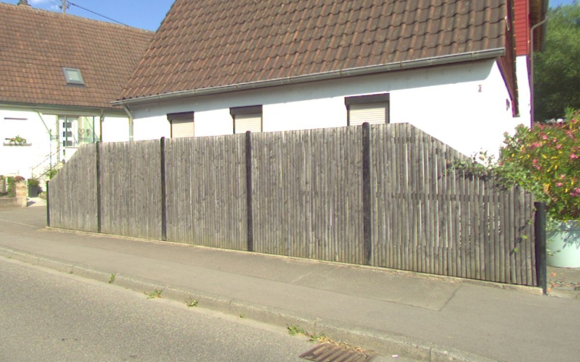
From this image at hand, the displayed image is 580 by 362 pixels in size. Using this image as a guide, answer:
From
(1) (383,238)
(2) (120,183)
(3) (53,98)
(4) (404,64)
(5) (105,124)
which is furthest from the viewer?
(5) (105,124)

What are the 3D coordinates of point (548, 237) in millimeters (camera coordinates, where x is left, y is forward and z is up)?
(-2656, 5387, -568)

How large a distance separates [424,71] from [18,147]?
737 inches

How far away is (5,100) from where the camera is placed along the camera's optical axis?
19.4 meters

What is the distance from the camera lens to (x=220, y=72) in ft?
31.4

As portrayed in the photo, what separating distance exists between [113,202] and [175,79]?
3.00m

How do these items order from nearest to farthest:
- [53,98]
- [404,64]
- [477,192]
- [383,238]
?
[477,192], [383,238], [404,64], [53,98]

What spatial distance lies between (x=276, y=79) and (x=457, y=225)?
4.24 metres

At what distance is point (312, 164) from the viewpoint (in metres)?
6.77

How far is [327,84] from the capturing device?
8.14m

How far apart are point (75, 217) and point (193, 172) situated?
3.56m

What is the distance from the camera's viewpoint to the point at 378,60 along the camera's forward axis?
7.93 m

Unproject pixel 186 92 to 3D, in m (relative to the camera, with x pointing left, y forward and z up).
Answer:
(2.16, 9.57, 1.81)

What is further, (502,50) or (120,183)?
(120,183)

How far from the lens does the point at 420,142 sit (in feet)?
19.6

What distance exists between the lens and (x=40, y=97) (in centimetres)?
2067

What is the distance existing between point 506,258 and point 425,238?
87cm

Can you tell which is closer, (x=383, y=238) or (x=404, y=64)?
(x=383, y=238)

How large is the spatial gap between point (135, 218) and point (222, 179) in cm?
222

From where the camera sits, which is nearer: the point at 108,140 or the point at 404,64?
the point at 404,64

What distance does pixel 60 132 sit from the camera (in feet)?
70.3

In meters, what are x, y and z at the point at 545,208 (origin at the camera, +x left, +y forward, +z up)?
(-2.68, 5.47, -0.27)

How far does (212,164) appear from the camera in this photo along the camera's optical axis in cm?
759
